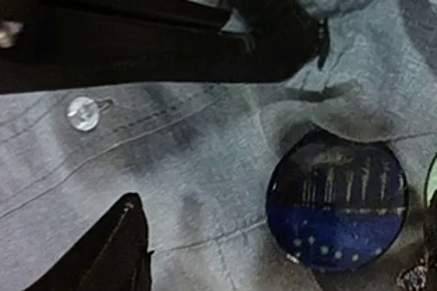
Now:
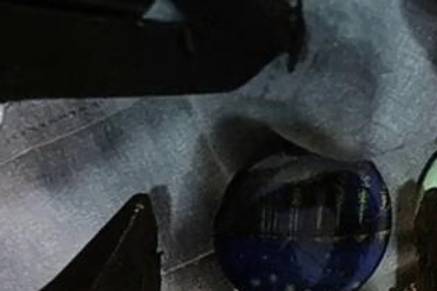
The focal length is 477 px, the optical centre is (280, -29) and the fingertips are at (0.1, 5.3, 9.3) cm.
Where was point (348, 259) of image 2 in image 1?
[371, 228]
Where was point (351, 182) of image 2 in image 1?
[374, 165]
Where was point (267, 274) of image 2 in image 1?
[306, 236]
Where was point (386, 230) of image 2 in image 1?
[403, 206]
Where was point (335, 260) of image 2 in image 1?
[361, 229]
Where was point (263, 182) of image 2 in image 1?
[305, 162]
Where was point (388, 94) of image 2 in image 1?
[396, 89]
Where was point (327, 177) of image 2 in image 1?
[354, 160]
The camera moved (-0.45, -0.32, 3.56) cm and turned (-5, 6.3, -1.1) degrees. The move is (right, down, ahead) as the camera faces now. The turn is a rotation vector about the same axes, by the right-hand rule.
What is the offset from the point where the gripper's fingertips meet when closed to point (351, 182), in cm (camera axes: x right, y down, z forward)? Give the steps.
Same point in image 1: (374, 165)
Lens distortion: large, but it mostly cancels out here
Corrected for the turn = (374, 165) rotated by (5, -6.3, 1.1) degrees = (315, 117)
Disparity in y = 117 - 182 = -65 px
Pixels from centre = 117 - (-29) = 146 px
Depth = (focal length * move down - pixels from centre * move ahead) / disparity = (477 * (-0.32) - 146 * 3.56) / (-65) = (-152.64 - 519.76) / (-65) = -672.4 / (-65) = 10.3 cm
Right of the camera ≈ 1.7 cm
Down from the camera ≈ 5.0 cm
Offset = (right, down, depth) - fingertips = (1.7, 5.0, 10.3) - (0.1, 5.3, 9.3) = (1.6, -0.3, 1.0) cm
Between the fingers? maybe
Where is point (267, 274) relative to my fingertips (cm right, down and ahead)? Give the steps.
Same point in image 1: (306, 236)
Lens distortion: too large to triangulate
Depth by eye ≈ 9.1 cm
Right of the camera ≈ -0.3 cm
Down from the camera ≈ 6.7 cm
Offset = (right, down, depth) - fingertips = (-0.3, 6.7, 9.1) - (0.1, 5.3, 9.3) = (-0.4, 1.4, -0.2) cm
Between the fingers? maybe
